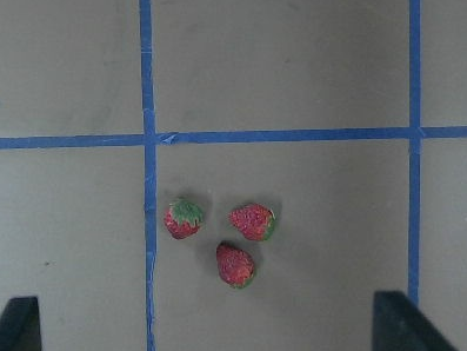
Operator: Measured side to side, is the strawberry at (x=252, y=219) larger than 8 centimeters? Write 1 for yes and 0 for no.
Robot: 0
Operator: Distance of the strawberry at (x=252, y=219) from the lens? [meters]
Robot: 0.463 meters
